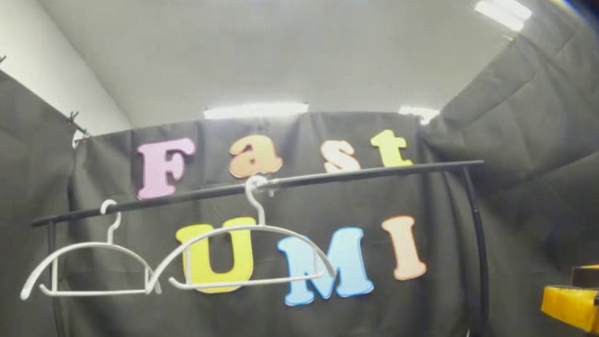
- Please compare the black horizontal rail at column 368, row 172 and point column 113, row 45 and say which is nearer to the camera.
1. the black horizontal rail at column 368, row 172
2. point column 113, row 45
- 1.
